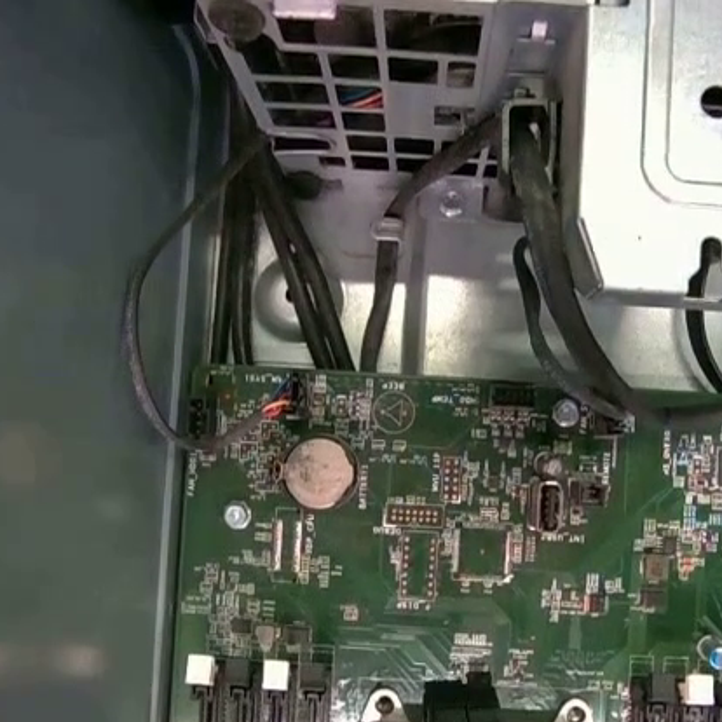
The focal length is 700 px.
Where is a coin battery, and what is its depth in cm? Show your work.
Pixel: (323, 473)
Edges: (296, 500), (341, 444)
Size in the image = √((341 - 296)² + (500 - 444)²) = 72 px
Actual size ≈ 2.0 cm
Distance from the camera = focal length · actual size / size in the image = 700 · 2.0 / 72 = 19.4 cm
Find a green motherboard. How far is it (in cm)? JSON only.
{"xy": [443, 558], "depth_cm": 20.3}
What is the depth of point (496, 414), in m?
0.205
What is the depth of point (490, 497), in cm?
20.4
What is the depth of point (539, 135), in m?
0.145
